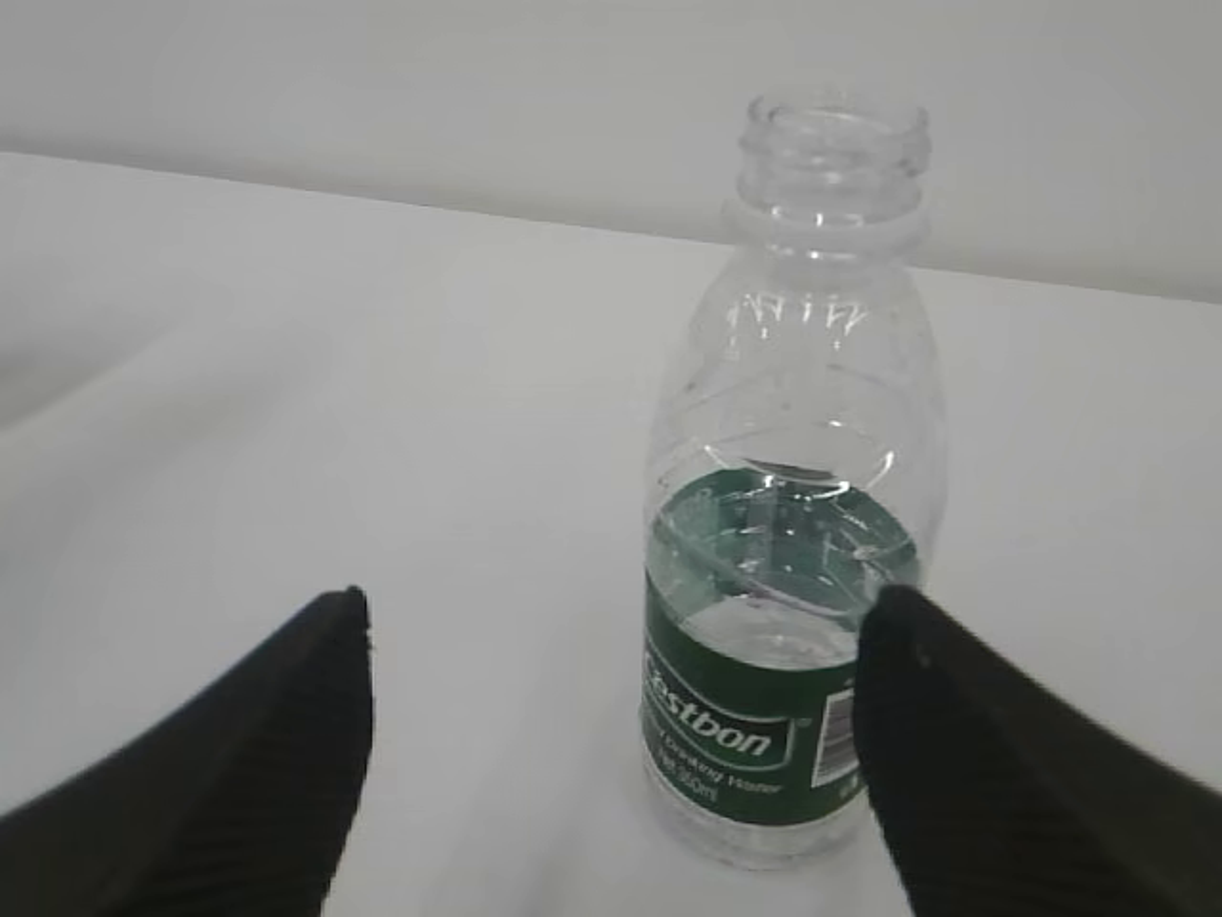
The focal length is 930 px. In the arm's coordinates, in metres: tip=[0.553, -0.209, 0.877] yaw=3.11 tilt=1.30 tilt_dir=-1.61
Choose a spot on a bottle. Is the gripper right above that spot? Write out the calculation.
Bottle: pixel (800, 537)
Going straight down, the gripper lands: below the image
Gap right in the image ≈ 0.037 m
Gap up in the image ≈ 0.039 m
Image right, in the arm's axes = (cos(yaw), sin(yaw)) = (cos(3.11), sin(3.11)) = (-1.000, 0.032)
Image up, in the arm's axes = (-sin(yaw), cos(yaw)) = (-0.032, -1.000)
Move = gap right × image right + gap up × image up = 0.037 × (-1.000, 0.032) + 0.039 × (-0.032, -1.000) = (-0.038, -0.038) m
Target = tip + move = (0.553, -0.209) + (-0.038, -0.038) = (0.515, -0.247) m
Length of the move = √((-0.038)² + (-0.038)²) = 0.054 m
Lined up (within 0.02 m)? 0.054 ≥ 0.02, so no
